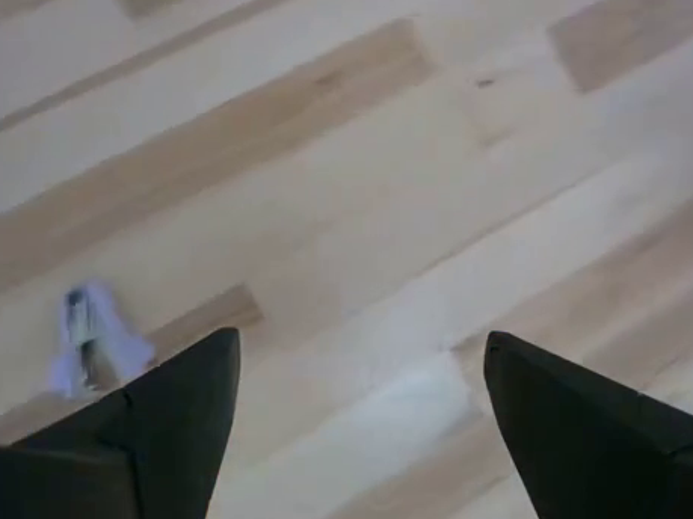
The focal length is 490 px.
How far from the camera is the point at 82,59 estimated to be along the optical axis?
0.810ft

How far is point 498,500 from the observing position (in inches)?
10.87

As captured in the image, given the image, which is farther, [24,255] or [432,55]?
[432,55]

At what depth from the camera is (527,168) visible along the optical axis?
11.44 inches

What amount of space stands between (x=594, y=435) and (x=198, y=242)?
21.6 cm

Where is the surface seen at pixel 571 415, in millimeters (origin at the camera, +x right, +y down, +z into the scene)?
(35, 24, 78)

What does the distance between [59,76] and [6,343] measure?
5.45 inches

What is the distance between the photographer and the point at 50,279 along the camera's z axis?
0.238 meters

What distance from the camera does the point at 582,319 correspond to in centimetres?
29.2

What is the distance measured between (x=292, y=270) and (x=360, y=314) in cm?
4.4

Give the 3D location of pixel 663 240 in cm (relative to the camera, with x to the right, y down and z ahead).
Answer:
(19.0, -1.1, 30.5)

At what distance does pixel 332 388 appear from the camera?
0.860ft

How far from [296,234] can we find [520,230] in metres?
0.129

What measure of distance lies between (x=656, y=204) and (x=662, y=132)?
45 mm

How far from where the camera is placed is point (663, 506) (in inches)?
2.39

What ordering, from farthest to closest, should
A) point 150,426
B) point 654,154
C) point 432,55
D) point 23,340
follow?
point 654,154
point 432,55
point 23,340
point 150,426

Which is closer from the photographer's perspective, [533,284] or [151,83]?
[151,83]

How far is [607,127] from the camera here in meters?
0.302

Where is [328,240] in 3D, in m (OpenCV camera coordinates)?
(-0.010, -0.010, 0.266)

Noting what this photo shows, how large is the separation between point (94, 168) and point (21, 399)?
121 millimetres

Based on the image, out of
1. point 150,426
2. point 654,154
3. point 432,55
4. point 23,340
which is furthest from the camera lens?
point 654,154

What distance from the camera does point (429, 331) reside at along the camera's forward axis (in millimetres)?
274
